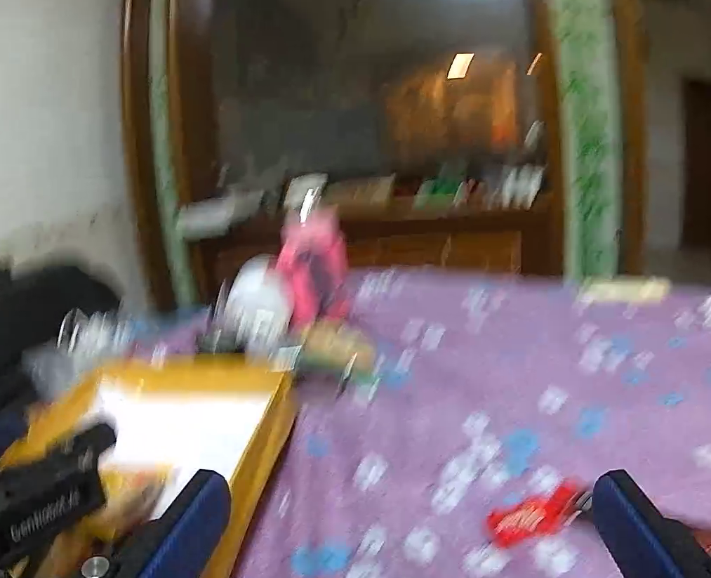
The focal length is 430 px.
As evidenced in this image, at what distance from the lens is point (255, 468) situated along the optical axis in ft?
0.85

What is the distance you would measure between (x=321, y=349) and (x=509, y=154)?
1084 millimetres

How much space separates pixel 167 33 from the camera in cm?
127.3

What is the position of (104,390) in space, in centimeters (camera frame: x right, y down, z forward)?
(-27.0, 9.7, 39.5)

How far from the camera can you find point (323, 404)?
1.245ft

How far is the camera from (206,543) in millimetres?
86

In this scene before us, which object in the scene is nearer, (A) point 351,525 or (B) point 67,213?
(A) point 351,525

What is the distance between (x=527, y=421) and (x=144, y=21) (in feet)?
6.35

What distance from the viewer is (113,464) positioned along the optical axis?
1.006 feet

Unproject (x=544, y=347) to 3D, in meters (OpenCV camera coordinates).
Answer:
(0.206, 0.062, 0.436)

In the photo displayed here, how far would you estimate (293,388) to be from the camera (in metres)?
0.40

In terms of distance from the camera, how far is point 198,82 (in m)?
1.43

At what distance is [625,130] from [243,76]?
130.2 centimetres

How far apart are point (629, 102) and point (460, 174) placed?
583 mm

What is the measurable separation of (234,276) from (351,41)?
2.913 ft

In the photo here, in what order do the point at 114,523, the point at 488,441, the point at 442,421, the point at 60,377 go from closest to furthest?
the point at 114,523 < the point at 488,441 < the point at 442,421 < the point at 60,377

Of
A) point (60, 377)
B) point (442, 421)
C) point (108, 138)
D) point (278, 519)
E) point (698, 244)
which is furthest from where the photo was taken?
point (698, 244)

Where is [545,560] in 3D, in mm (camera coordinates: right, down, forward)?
(103, 149, 187)

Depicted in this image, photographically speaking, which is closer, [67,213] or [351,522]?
[351,522]

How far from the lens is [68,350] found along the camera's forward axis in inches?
37.94

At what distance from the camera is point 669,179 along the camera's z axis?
3.60 m

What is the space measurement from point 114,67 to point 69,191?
62.4 centimetres
